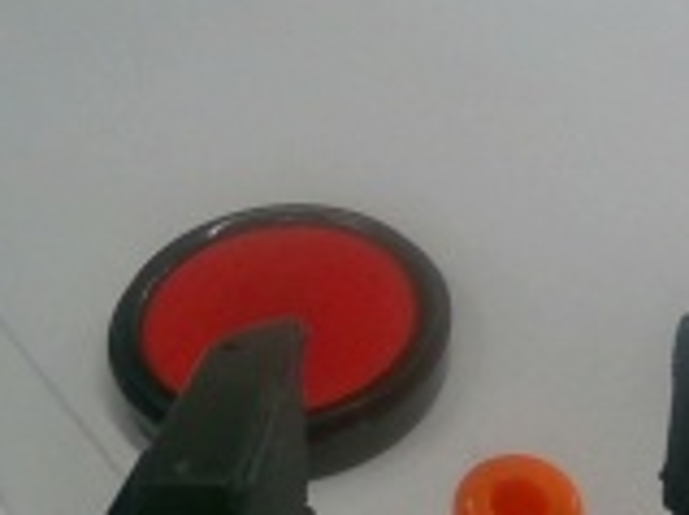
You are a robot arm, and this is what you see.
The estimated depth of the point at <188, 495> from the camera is 0.071 meters.
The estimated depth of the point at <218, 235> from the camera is 0.212 meters.
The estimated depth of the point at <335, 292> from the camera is 0.196 meters.
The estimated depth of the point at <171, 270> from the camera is 0.204 meters.
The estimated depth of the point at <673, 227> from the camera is 0.220 meters.
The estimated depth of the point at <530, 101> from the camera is 0.266 meters.
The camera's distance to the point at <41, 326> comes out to 0.213 meters.
